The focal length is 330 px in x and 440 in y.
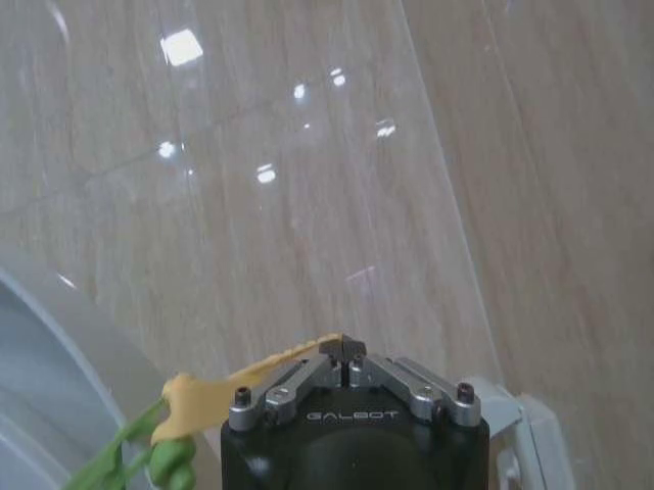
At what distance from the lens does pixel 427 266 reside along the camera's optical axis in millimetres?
652

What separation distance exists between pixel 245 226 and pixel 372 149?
284 millimetres

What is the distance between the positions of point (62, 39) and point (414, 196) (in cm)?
82.4

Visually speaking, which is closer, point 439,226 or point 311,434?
point 311,434

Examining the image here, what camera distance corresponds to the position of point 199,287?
672mm

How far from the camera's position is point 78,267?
2.275ft

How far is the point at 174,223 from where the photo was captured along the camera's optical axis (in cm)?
69.0

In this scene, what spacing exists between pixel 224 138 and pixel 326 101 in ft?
0.731

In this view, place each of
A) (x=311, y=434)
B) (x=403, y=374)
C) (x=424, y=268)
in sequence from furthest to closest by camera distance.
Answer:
1. (x=424, y=268)
2. (x=403, y=374)
3. (x=311, y=434)

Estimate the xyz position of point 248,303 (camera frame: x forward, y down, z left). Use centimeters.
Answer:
(66.5, 8.3, 16.2)

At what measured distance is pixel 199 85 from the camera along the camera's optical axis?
0.713 metres

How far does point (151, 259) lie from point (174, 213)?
0.279 ft

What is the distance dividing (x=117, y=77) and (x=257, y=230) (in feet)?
1.351

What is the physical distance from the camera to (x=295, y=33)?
0.713 m

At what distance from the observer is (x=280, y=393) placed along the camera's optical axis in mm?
136

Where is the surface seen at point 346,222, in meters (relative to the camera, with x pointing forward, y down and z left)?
(0.670, -0.040, -0.034)

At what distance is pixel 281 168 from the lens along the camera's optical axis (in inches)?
27.07

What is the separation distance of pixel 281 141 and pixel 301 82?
106 mm

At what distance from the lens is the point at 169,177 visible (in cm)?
70.0

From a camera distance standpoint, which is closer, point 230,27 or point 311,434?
point 311,434

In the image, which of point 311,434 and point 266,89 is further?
point 266,89

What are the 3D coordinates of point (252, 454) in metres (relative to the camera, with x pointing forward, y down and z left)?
(0.112, 0.053, 0.026)

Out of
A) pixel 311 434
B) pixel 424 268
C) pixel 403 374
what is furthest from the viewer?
pixel 424 268
